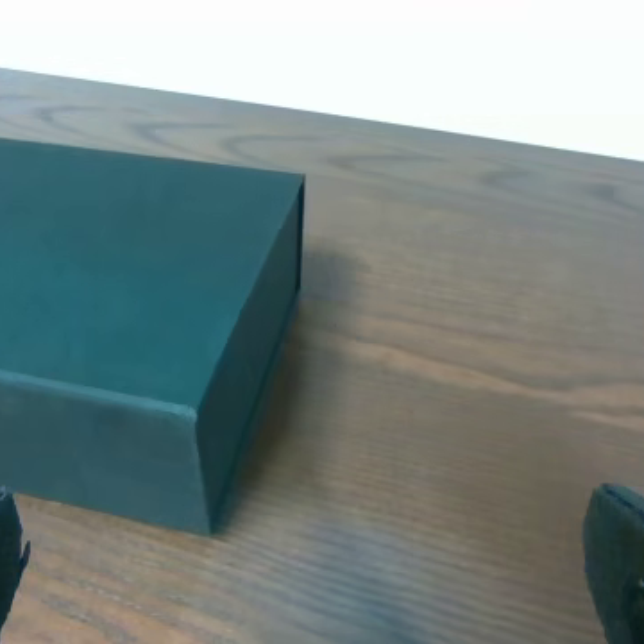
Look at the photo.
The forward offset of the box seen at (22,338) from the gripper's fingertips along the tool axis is 12.2 centimeters.
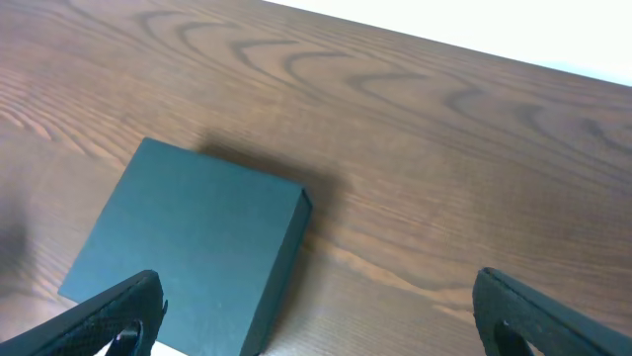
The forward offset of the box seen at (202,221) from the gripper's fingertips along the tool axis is 20.4 centimeters.
